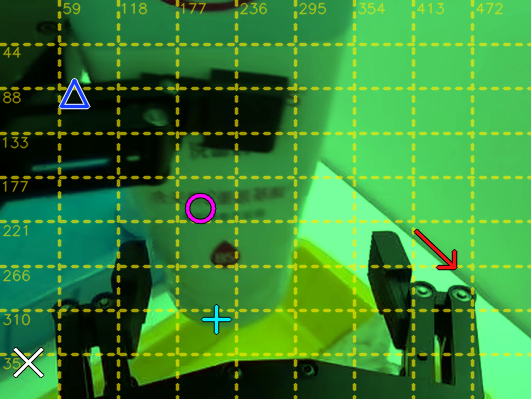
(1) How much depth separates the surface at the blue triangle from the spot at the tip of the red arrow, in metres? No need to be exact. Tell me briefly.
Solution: 0.44m behind.
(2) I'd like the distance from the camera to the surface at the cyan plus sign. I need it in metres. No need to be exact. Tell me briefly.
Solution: I'd say 0.18m.
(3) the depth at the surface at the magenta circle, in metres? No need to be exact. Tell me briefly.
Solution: Somewhere near 0.14m.
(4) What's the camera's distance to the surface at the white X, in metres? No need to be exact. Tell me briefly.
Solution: About 0.34m from the camera.
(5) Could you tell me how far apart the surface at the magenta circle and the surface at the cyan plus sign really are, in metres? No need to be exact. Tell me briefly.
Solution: Approximately 0.06m.
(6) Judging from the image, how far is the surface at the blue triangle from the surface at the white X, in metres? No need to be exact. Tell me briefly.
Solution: 0.29m or so.
